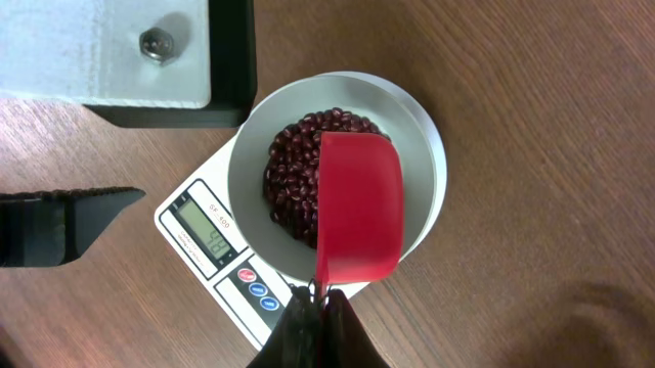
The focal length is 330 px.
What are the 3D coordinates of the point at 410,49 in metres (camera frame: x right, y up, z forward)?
(0.068, 0.106, 0.261)

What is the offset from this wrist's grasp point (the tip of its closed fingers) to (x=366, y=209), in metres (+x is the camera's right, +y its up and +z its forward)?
(0.013, 0.027, 0.005)

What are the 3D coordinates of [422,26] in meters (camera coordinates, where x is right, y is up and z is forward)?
(0.077, 0.124, 0.259)

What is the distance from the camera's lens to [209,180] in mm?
261

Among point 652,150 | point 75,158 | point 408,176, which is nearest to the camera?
point 408,176

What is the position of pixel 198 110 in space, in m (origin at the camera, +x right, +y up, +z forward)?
(-0.032, 0.018, 0.084)

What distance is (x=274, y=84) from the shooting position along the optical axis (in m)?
0.274

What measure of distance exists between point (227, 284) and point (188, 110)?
0.710 ft

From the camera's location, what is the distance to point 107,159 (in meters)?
0.293

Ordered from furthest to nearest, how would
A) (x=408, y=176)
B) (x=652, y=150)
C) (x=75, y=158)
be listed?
(x=75, y=158), (x=652, y=150), (x=408, y=176)

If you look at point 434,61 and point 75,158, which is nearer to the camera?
point 434,61

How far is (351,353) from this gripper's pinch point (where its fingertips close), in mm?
36

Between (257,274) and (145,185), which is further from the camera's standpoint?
(145,185)

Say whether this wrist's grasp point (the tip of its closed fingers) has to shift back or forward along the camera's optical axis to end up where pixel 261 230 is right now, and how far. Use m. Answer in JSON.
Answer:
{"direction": "forward", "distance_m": 0.115}

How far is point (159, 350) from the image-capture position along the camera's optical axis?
298 mm

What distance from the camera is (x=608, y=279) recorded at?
0.838 feet

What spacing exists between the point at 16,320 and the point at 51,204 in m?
0.317

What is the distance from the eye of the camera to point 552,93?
25.3 centimetres

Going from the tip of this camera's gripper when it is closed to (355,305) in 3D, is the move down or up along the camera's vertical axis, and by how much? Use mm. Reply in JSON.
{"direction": "down", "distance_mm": 67}

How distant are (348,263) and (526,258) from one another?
22.5 centimetres

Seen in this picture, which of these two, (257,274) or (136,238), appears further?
(136,238)

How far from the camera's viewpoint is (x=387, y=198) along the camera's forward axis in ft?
0.334

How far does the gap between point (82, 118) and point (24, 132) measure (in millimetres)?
60

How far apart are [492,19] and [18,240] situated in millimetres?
307

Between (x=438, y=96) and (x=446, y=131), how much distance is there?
1.11 inches

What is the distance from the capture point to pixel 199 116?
0.088m

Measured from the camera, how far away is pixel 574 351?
261 mm
